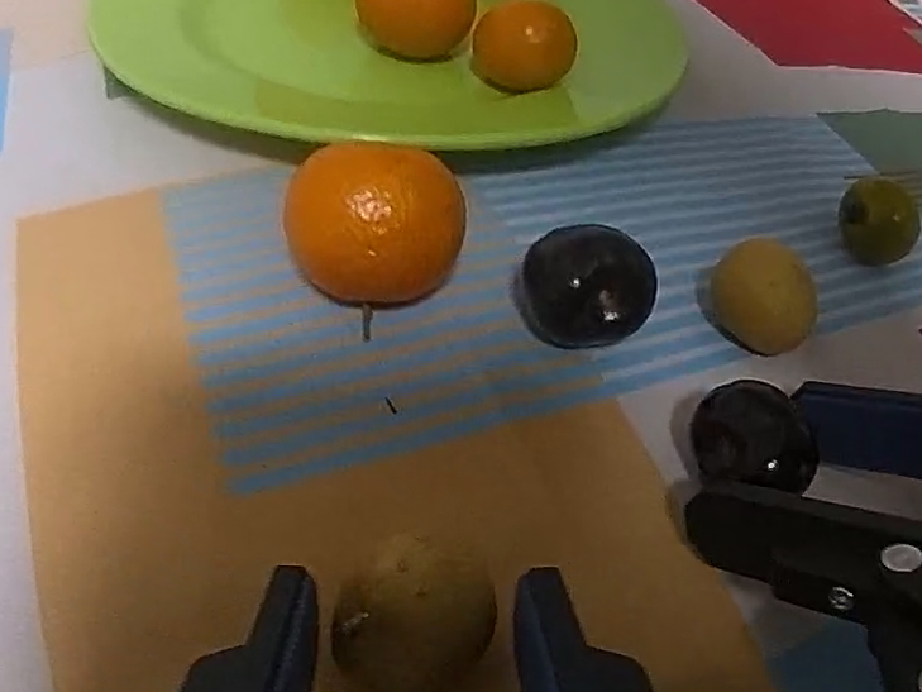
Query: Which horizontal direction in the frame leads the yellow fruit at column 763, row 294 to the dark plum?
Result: Left.
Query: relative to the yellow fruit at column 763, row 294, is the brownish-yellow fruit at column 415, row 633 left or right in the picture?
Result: Left.
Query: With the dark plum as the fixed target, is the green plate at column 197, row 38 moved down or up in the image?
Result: Down.
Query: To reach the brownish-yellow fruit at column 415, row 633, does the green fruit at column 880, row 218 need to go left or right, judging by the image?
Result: Left.
